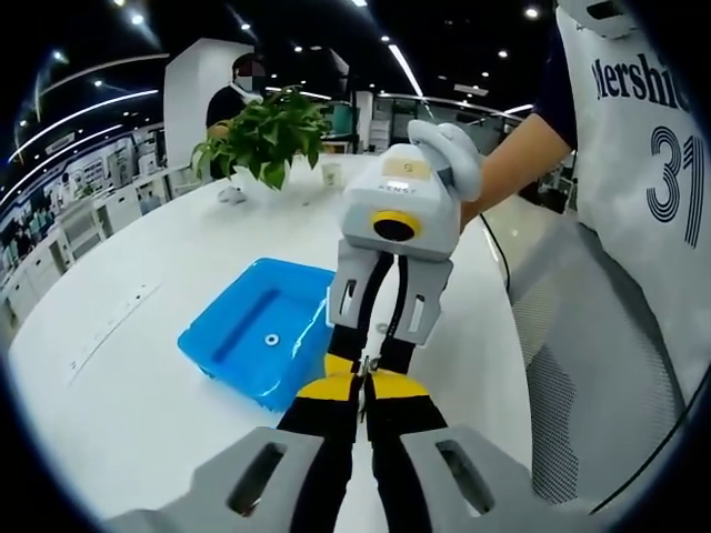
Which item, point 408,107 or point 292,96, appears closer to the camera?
point 292,96

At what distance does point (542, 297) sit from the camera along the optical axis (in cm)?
27.3

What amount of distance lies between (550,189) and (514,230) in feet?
8.205

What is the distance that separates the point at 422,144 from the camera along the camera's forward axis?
124 millimetres

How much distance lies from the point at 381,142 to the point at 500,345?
253.60 inches

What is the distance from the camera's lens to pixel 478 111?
4.395 meters

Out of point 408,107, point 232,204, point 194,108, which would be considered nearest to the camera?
point 232,204

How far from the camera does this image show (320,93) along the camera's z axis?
414.2 cm

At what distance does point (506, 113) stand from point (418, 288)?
21.874ft

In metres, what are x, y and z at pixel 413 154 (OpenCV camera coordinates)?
(0.031, -0.063, 0.118)

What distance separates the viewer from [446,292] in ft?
1.093

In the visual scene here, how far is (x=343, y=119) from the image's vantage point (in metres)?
1.535

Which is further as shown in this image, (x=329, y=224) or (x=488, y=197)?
(x=329, y=224)

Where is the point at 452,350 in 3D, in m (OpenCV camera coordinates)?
(0.108, 0.096, 0.245)

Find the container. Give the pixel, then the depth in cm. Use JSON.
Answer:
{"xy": [260, 332], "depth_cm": 25.5}

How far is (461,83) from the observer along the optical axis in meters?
3.719

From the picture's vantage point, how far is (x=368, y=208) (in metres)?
0.117

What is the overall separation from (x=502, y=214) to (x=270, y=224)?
3472mm
